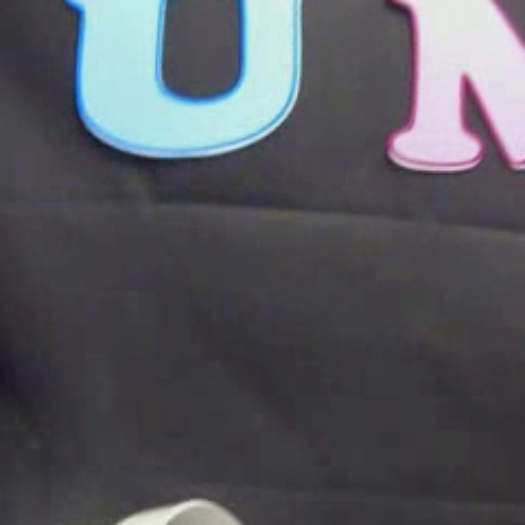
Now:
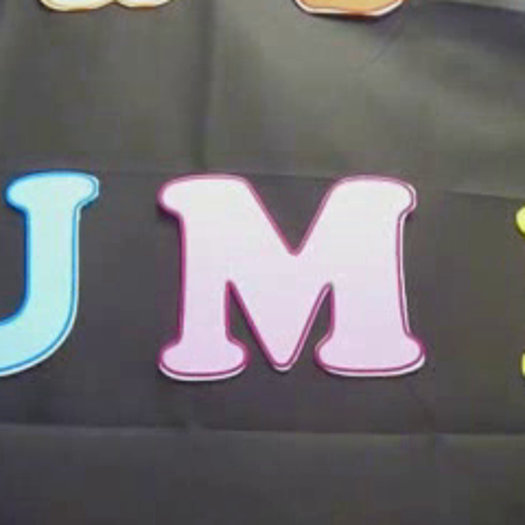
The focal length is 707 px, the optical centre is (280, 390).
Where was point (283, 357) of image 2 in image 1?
[519, 156]
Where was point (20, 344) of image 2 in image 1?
[235, 121]
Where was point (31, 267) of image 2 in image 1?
[247, 47]
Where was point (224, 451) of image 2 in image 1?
[452, 249]
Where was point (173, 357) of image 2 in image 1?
[404, 144]
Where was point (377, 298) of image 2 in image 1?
out of view
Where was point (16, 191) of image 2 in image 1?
out of view
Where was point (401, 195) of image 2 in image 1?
out of view
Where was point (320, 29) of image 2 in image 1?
out of view
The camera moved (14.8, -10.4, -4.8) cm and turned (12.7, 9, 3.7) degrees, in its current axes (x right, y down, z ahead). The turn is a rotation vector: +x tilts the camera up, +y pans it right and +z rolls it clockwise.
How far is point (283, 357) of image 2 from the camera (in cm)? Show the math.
Same point in image 1: (519, 156)
Lens distortion: too large to triangulate
Depth ≈ 93.7 cm
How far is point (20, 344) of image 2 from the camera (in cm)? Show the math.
Same point in image 1: (235, 121)
Lens distortion: too large to triangulate
Depth ≈ 91.2 cm
